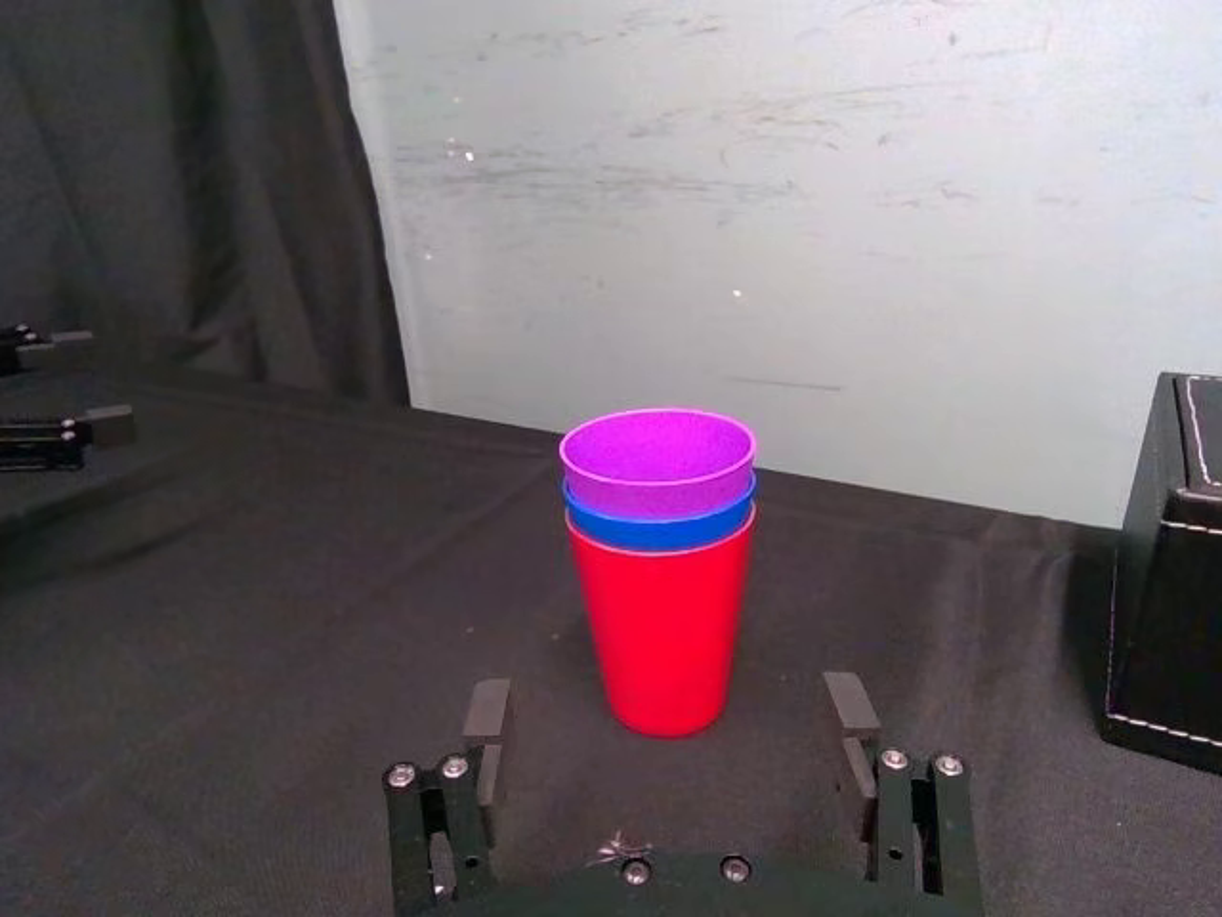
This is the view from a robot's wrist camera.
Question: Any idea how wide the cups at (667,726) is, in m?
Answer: 0.053 m

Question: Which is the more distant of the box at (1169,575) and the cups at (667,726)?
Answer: the cups

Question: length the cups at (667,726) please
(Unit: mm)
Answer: 116 mm

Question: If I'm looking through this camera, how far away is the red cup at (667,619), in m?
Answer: 0.238 m

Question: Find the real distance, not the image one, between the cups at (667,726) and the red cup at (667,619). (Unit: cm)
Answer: 5.1 cm

